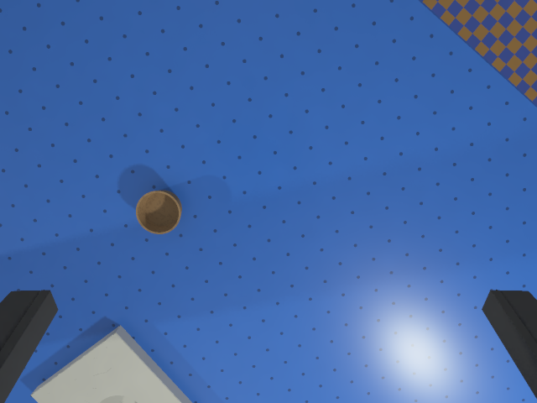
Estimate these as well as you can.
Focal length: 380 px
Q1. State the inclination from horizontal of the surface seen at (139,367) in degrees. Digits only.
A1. 1

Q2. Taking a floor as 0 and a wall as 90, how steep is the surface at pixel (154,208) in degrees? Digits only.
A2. 0

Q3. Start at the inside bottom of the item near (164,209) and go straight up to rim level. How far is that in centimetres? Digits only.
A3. 1.1

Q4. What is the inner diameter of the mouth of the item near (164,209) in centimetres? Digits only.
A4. 2.8

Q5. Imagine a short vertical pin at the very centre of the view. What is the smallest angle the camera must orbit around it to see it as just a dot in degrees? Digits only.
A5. 12

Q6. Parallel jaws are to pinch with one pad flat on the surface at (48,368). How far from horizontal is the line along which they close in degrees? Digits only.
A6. 90

